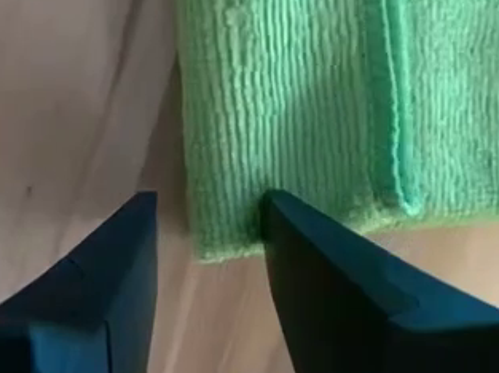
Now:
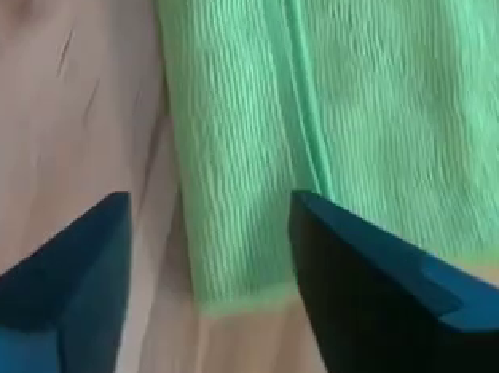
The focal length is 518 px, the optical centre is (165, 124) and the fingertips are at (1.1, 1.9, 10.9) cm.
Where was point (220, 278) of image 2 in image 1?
[224, 219]
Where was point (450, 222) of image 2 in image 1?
out of view
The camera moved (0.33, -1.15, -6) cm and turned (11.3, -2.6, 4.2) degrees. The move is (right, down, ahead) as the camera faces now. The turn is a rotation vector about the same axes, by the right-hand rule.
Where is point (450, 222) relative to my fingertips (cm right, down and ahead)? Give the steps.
Match in image 1: out of view, so can't triangulate
Estimated depth ≈ 18.0 cm
Right of the camera = (x - centre x) · depth / focal length = (450 - 165) · 18.0 / 518 = 9.9 cm
Down from the camera = (y - centre y) · depth / focal length = (222 - 124) · 18.0 / 518 = 3.4 cm
Offset = (right, down, depth) - fingertips = (9.9, 3.4, 18.0) - (1.1, 1.9, 10.9) = (8.8, 1.5, 7.1) cm
If I closed now, would that point be between the fingertips? no
